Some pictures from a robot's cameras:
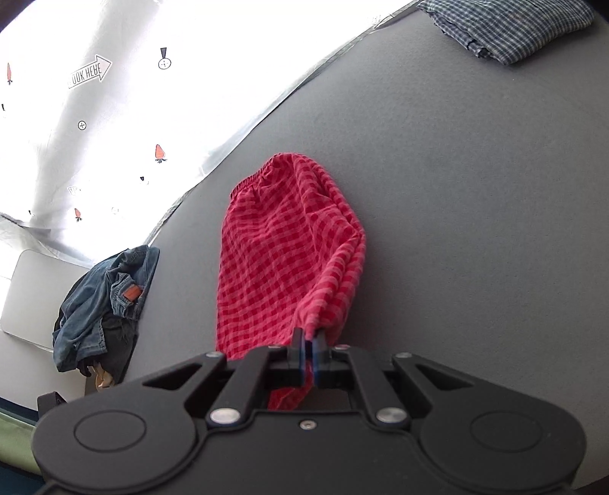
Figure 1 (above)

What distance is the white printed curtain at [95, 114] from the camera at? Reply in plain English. The depth is 0.472 m.
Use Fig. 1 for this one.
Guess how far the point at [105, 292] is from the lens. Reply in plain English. 0.775 m from the camera.
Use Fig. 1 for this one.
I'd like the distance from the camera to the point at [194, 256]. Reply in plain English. Looks like 0.591 m.
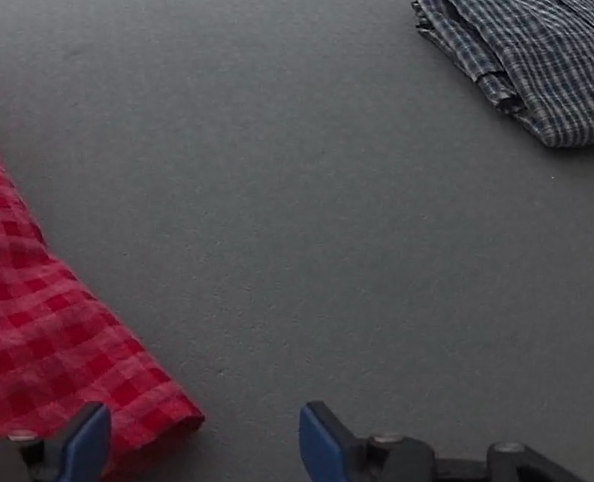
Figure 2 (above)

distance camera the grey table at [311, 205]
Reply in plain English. Looks like 0.281 m.
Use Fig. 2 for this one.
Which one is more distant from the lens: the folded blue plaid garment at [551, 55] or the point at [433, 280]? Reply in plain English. The folded blue plaid garment at [551, 55] lies farther out.
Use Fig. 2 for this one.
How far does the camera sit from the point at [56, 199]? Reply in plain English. That's 0.257 m.
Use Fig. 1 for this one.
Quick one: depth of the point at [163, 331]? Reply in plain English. Roughly 0.587 m.
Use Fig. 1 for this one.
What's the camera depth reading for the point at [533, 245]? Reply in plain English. The point at [533, 245] sits about 0.175 m away.
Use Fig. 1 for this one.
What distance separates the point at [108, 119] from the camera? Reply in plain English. 0.497 m or so.
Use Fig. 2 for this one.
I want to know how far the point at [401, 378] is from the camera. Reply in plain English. The depth is 0.219 m.
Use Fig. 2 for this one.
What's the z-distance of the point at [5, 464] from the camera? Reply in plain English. It's roughly 0.075 m from the lens.
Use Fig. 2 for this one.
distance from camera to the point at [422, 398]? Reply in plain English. About 0.214 m.
